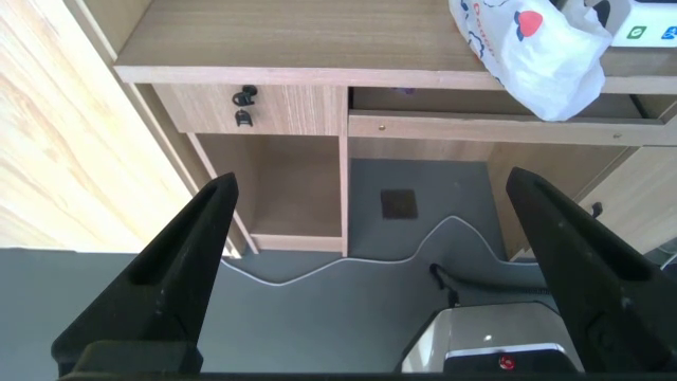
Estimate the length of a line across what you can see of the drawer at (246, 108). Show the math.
Physical size ≈ 29.1 cm
Endpoints: (165, 107), (346, 111)
Apparent size = √((346 - 165)² + (111 - 107)²) = 181 px
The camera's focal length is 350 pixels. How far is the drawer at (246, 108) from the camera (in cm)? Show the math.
Distance = focal length × physical size / apparent size = 350 × 29.1 / 181 = 56.3 cm
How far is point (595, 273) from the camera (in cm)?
8.5
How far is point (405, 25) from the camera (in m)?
0.524
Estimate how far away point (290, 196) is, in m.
1.066
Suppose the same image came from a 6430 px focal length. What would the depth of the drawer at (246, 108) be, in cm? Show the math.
Distance = focal length × physical size / apparent size = 6430 × 29.1 / 181 = 1033.8 cm
